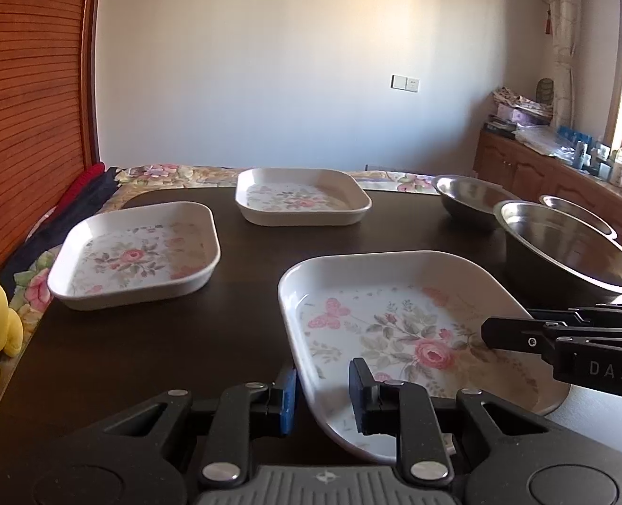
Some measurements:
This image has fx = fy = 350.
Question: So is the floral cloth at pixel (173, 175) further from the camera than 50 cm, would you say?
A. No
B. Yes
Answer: B.

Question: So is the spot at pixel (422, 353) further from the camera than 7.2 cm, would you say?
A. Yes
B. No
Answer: A.

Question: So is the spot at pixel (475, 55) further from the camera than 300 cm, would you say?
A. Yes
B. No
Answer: B.

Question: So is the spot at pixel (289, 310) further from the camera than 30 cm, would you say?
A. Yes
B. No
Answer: B.

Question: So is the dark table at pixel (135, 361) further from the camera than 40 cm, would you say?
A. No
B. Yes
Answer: A.

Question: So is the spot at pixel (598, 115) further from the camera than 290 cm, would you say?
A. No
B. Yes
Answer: A.

